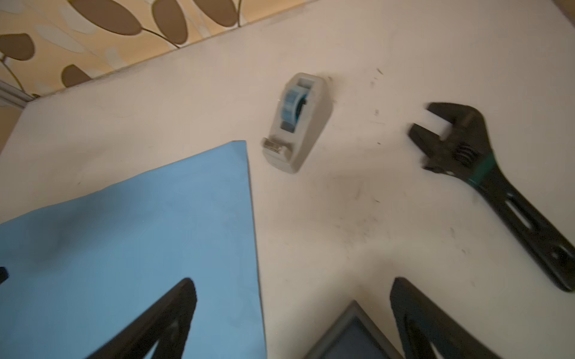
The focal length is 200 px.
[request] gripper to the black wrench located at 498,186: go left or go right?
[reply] right
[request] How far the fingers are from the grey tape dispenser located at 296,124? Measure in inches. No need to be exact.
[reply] approx. 8 in
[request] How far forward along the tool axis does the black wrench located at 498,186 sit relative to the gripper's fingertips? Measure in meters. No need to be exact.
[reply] approx. 0.11 m
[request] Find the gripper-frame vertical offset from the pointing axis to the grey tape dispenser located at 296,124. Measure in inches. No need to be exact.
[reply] up: 1 in
